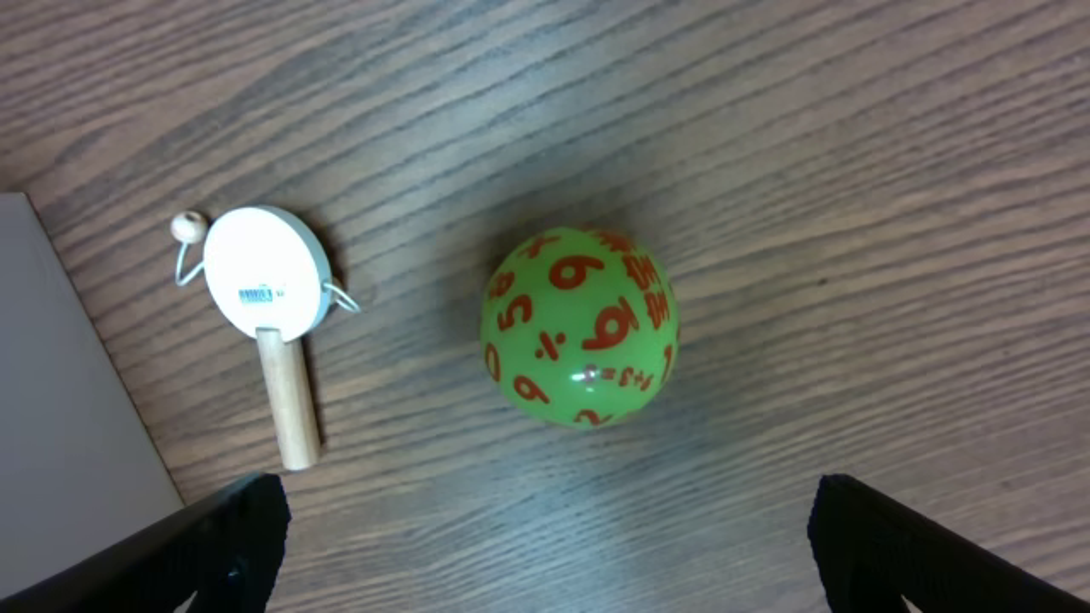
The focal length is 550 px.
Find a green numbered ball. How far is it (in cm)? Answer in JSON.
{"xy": [581, 307], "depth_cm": 15.3}
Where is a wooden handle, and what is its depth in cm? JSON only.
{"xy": [281, 355], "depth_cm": 20.6}
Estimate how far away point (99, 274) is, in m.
0.21
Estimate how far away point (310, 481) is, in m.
0.23
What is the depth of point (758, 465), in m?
0.23
